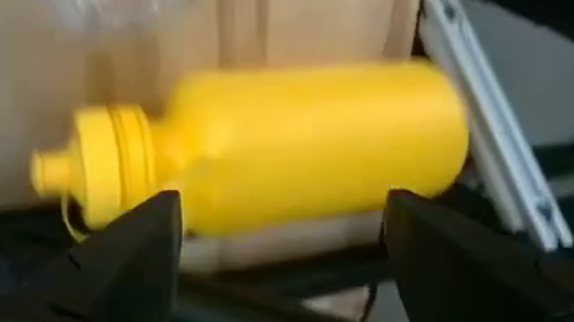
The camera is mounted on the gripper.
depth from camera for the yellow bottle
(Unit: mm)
215 millimetres.
